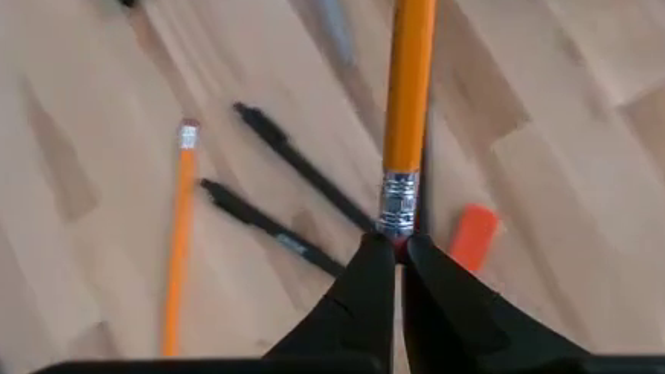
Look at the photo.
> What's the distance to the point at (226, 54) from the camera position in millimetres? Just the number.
320
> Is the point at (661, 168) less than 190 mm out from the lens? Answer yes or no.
No
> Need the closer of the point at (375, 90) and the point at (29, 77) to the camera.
point at (375, 90)
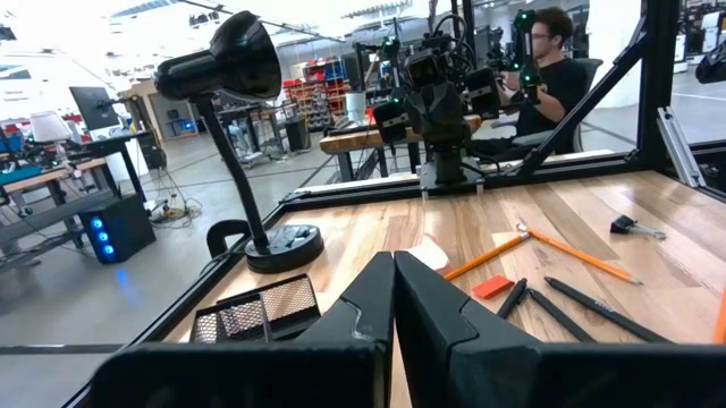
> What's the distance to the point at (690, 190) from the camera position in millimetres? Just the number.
561
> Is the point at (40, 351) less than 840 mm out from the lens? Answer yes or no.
No
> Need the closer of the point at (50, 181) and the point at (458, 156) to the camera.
point at (458, 156)
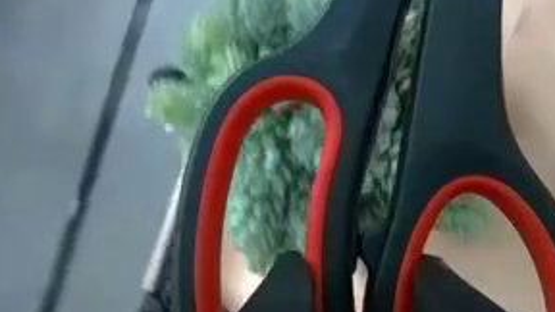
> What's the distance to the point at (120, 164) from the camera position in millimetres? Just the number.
1942
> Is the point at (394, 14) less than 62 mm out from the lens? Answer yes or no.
No
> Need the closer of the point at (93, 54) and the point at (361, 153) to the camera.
point at (361, 153)
